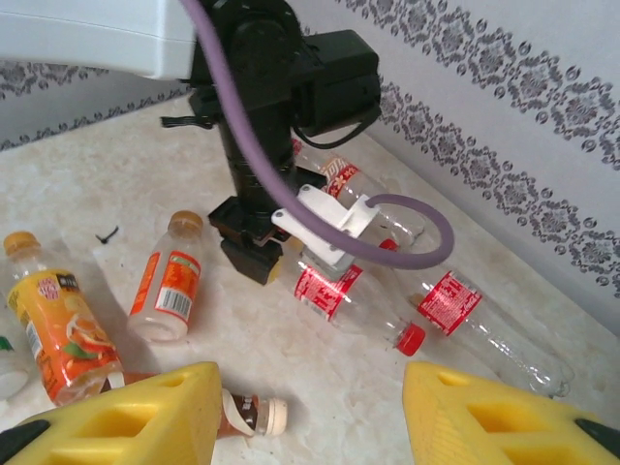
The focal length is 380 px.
Question: I'm wondering whether the red label at (449, 304) is less wide than 0.1 meters.
A: Yes
B: No
Answer: A

Question: Not the pixel distance, the real one: how far is the red label at (449, 304) from the white cap at (278, 409)?
A: 0.150 meters
B: 0.210 meters
Answer: B

